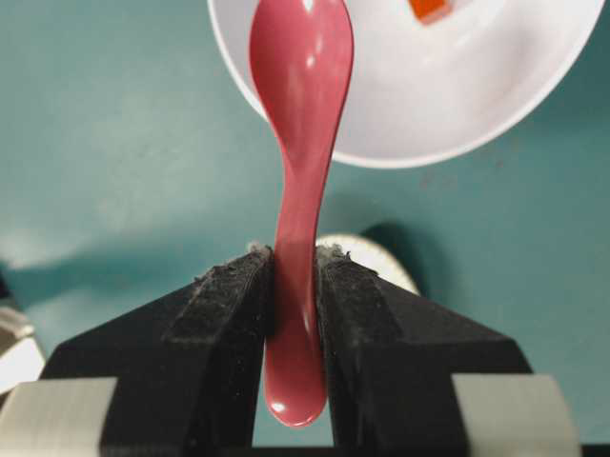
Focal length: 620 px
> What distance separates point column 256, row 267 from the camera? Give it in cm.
12.9 cm
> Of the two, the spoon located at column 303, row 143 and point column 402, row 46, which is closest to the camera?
The spoon located at column 303, row 143
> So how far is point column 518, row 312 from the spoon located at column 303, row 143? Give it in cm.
19.2 cm
